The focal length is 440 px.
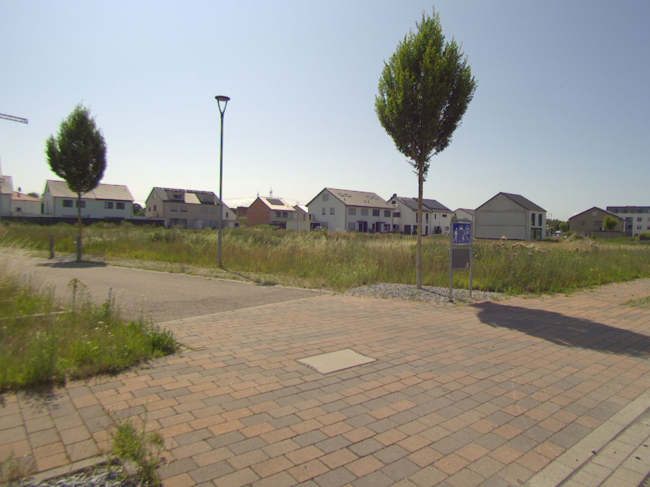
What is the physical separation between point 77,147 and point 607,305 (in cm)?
1856

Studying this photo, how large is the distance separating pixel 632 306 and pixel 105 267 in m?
14.7

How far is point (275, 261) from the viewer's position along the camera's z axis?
14089 mm

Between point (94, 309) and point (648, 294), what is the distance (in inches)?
438

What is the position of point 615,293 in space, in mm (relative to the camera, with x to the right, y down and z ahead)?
(6803, 1130, 9791)

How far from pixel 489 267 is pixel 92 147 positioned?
16.0 m

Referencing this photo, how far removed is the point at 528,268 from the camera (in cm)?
1055

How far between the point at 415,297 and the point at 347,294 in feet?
4.59

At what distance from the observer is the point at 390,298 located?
28.2ft

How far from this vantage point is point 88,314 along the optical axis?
239 inches

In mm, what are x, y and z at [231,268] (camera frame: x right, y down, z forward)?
(-3021, 769, 14594)

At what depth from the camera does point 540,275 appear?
10.2 metres

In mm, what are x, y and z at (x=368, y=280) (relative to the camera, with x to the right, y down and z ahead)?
(1133, 913, 11200)

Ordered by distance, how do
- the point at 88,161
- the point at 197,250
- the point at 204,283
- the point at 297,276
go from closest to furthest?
1. the point at 204,283
2. the point at 297,276
3. the point at 197,250
4. the point at 88,161

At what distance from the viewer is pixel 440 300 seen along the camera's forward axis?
8.25m

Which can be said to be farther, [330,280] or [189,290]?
[330,280]

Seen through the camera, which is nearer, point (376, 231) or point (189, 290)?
point (189, 290)

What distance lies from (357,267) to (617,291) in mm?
6335

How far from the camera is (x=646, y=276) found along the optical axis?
13.4 meters

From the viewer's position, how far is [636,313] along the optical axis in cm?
753

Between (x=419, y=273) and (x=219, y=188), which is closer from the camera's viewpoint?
(x=419, y=273)

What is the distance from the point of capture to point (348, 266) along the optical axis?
39.8ft

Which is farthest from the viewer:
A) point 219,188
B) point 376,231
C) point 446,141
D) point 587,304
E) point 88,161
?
point 376,231
